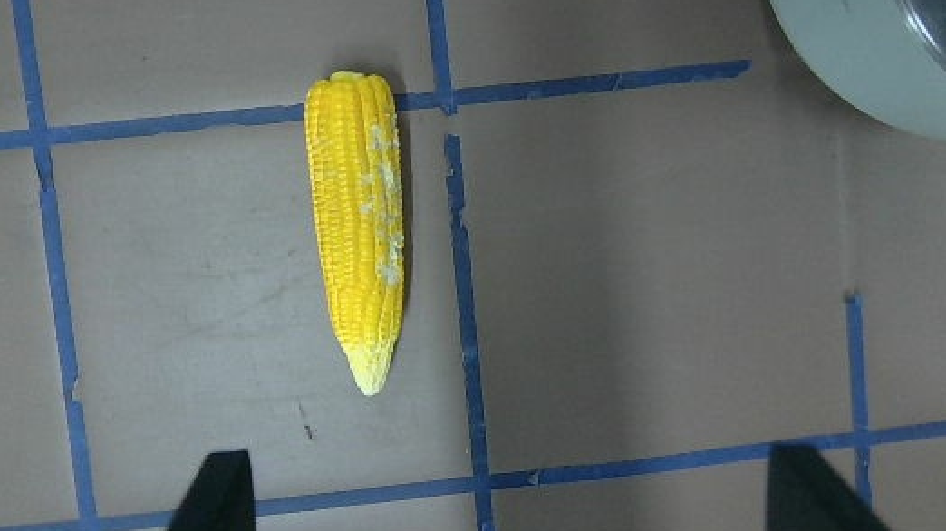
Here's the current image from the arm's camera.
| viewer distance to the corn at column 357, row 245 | 18.4 in. |
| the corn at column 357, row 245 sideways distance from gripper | 2.3 in left. |
